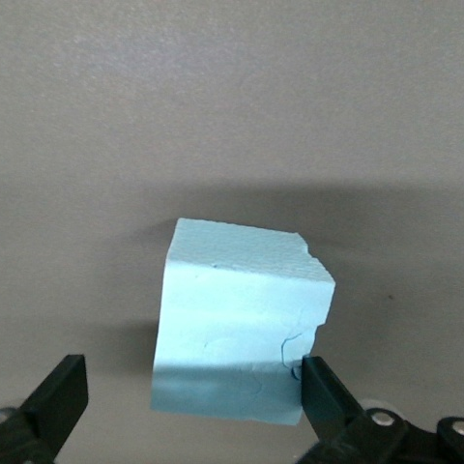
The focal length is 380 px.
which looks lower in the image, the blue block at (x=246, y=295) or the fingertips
The fingertips.
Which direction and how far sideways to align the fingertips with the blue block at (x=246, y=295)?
2.0 centimetres to the right.
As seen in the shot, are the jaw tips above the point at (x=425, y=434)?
Yes.
